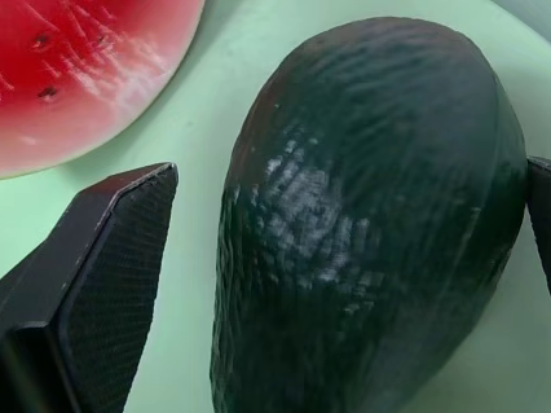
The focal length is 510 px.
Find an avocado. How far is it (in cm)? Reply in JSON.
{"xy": [374, 200], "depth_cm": 7.8}
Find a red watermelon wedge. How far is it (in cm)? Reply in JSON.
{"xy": [40, 42], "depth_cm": 12.4}
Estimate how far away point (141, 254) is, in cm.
8.5
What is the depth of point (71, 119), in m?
0.142
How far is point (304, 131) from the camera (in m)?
0.084
